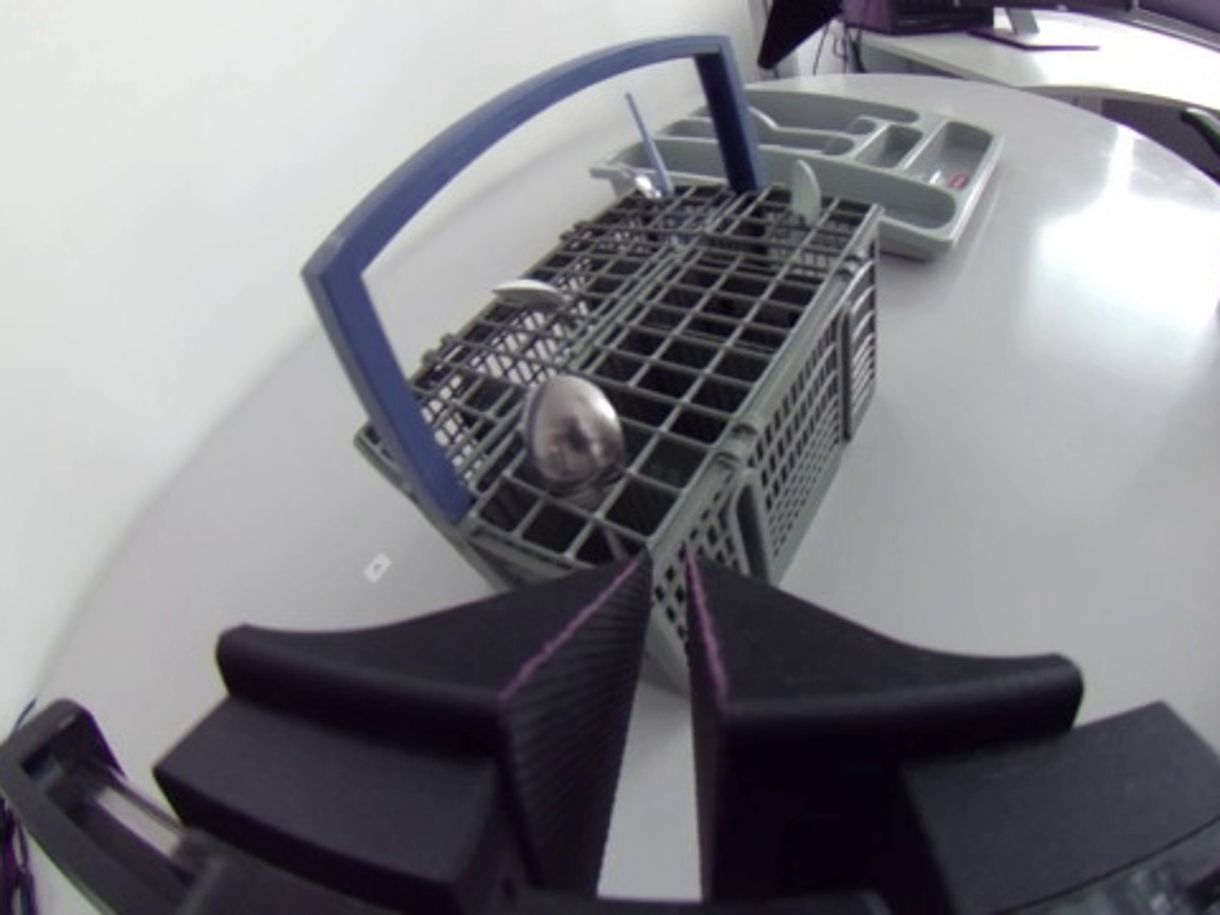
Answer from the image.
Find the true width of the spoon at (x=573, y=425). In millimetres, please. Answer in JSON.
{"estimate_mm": 27}
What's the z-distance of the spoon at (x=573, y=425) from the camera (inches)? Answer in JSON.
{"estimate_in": 6.2}
